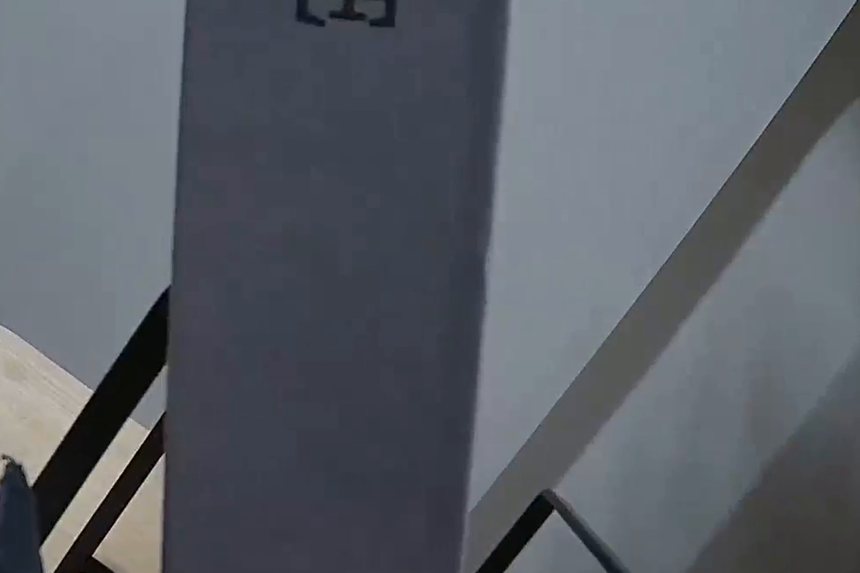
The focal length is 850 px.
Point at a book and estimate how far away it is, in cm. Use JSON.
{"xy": [338, 298], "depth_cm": 9.8}
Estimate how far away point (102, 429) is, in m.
0.134
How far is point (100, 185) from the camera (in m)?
1.471
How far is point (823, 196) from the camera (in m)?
1.503
